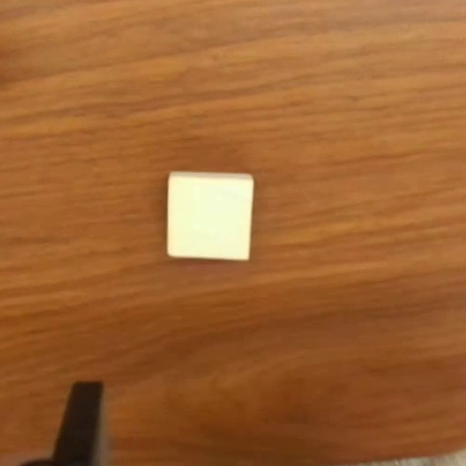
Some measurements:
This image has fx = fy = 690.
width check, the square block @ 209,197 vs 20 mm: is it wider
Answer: yes
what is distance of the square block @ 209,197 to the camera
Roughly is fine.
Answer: about 255 mm
